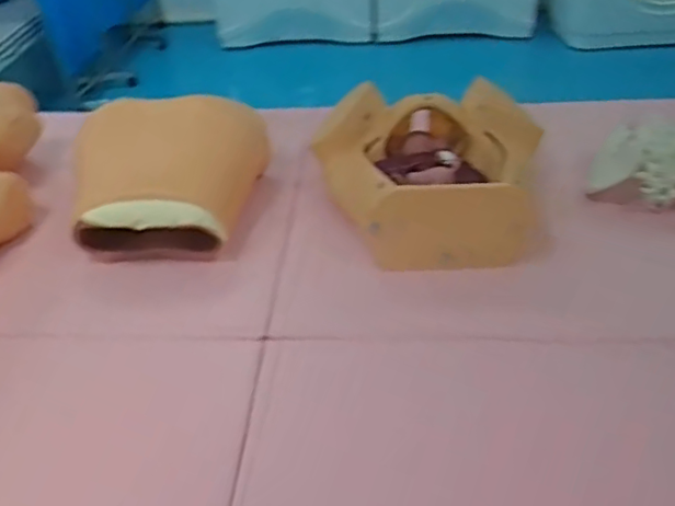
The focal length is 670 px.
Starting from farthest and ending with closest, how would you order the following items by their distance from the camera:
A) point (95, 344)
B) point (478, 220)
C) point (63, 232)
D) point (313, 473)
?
point (63, 232), point (478, 220), point (95, 344), point (313, 473)

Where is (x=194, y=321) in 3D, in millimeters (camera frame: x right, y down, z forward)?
(-222, 106, 1037)

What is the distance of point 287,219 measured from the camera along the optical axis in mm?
1226

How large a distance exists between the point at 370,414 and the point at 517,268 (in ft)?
1.23

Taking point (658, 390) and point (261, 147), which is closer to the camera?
point (658, 390)

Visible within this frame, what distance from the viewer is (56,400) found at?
2.978 ft

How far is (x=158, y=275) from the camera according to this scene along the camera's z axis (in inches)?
43.82

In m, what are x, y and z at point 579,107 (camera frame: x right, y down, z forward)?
(0.580, -0.348, 1.602)

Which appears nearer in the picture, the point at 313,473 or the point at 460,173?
the point at 313,473

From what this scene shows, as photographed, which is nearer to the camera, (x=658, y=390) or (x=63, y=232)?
(x=658, y=390)

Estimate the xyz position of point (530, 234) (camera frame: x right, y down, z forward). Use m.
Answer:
(0.311, -0.029, 1.074)

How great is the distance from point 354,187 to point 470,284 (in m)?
0.25

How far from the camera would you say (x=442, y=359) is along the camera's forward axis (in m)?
0.94

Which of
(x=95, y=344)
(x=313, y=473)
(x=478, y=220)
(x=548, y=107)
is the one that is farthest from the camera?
(x=548, y=107)

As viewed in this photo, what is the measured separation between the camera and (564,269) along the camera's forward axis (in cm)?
108.1

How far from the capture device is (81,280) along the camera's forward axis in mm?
1100

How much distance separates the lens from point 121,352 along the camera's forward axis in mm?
978

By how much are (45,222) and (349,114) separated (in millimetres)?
598

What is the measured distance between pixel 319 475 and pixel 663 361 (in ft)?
1.62

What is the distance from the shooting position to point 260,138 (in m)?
1.29

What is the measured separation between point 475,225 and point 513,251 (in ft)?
0.24

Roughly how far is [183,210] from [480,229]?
48.7cm

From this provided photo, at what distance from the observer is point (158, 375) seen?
37.34 inches
